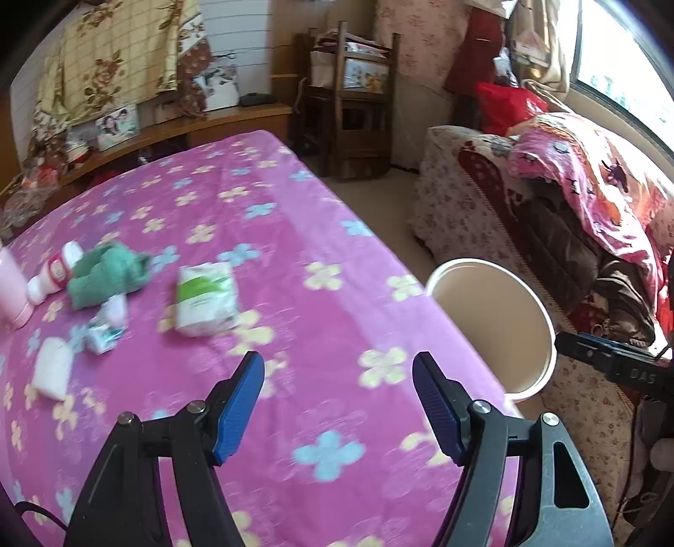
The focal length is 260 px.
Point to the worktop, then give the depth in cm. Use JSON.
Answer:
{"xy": [295, 320], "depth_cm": 21.6}

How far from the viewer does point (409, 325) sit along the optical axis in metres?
0.222

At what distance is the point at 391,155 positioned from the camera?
133.0cm

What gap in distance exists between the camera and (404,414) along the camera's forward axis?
0.169 metres

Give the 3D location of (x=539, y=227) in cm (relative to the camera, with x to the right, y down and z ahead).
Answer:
(47.0, -14.3, 44.9)

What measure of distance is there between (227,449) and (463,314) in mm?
539

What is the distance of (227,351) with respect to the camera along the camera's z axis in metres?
0.189

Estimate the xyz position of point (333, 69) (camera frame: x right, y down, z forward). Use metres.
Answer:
(-0.013, -1.081, 0.928)

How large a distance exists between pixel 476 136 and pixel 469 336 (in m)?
0.578

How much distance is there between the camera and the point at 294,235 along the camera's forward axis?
0.950 ft

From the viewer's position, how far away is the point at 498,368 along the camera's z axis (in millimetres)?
461

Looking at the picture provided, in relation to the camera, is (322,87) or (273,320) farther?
(322,87)

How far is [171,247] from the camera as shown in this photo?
0.865ft

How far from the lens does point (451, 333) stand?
220 mm

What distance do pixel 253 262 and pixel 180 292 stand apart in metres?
0.082

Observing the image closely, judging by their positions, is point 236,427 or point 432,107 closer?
point 236,427

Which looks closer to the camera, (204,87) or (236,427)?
(236,427)

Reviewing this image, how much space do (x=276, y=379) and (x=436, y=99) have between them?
1.634m
